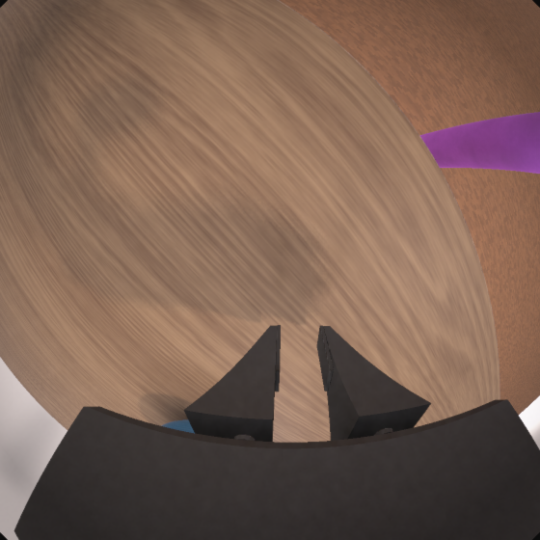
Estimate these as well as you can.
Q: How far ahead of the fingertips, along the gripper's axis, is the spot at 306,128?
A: 0.5 in
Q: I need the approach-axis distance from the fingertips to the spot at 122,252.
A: 0.7 in
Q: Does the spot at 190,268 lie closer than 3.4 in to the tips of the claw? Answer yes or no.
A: yes
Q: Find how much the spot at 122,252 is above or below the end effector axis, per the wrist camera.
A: 1.4 in up
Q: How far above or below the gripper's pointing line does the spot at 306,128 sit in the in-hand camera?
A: 3.6 in up
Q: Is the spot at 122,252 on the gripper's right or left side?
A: left
